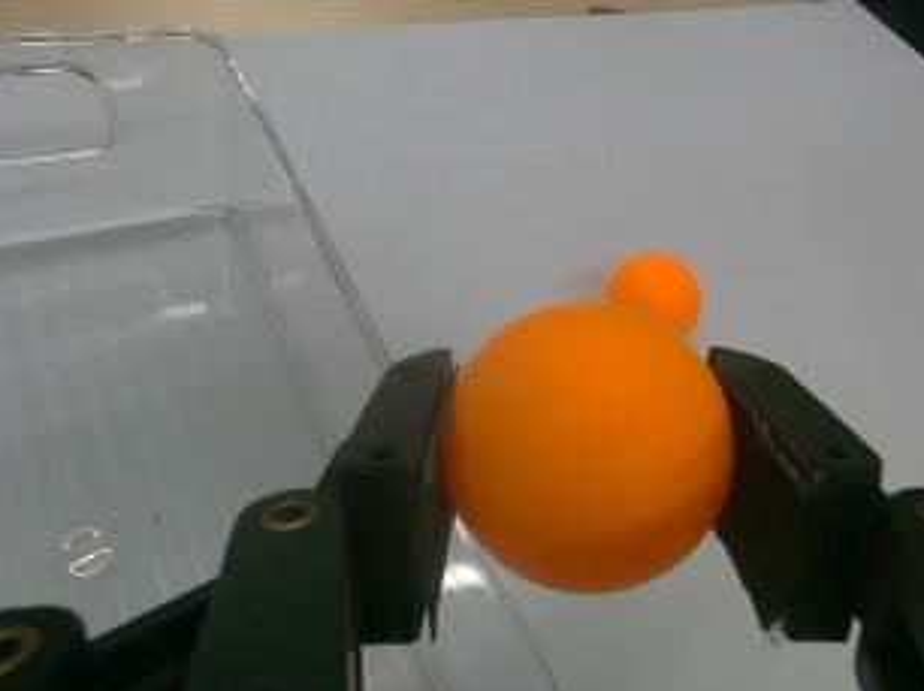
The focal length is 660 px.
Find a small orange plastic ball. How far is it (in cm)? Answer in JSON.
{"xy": [587, 448], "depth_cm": 6.9}
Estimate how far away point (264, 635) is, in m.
0.05
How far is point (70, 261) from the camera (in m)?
0.24
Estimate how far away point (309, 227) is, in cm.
17.5
